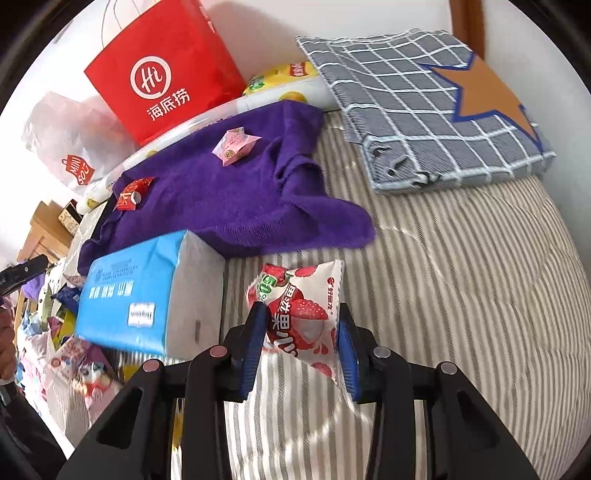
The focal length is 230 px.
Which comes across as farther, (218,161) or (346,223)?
(218,161)

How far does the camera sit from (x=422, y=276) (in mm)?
140

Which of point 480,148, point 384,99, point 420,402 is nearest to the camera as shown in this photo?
point 420,402

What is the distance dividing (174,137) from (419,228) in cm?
35.2

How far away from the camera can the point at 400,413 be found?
47 millimetres

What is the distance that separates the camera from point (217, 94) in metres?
0.278

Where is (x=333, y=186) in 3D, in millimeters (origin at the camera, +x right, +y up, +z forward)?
(31, 59, 201)

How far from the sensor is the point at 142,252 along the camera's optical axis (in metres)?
0.137

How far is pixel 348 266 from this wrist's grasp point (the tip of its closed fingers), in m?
0.051

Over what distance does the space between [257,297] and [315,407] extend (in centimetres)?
7.8

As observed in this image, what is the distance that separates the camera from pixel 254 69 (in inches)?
12.92

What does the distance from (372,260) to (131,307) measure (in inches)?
6.64

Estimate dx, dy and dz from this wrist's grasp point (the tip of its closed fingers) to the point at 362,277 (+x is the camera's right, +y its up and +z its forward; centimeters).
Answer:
(4.2, 1.8, 2.2)

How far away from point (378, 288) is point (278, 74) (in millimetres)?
370

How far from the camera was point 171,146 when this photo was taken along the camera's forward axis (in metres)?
0.288

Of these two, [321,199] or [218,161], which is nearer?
[321,199]

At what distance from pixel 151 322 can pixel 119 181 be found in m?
0.345

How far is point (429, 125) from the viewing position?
16.6cm

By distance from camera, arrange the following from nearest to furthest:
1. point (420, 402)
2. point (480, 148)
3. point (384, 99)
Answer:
point (420, 402)
point (480, 148)
point (384, 99)

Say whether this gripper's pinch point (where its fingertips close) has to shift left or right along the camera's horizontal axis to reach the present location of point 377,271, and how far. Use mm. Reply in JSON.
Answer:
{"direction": "right", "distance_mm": 52}

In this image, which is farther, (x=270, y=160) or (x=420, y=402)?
(x=270, y=160)

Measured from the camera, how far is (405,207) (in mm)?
169

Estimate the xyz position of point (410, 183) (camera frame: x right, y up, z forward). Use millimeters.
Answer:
(82, 50, 150)

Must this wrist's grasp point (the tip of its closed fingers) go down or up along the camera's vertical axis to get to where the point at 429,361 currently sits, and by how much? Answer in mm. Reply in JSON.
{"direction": "down", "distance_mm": 31}

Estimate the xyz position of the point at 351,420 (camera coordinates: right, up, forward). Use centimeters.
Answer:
(3.1, -10.1, 10.6)

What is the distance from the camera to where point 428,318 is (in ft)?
0.410

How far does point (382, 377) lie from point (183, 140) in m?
0.365
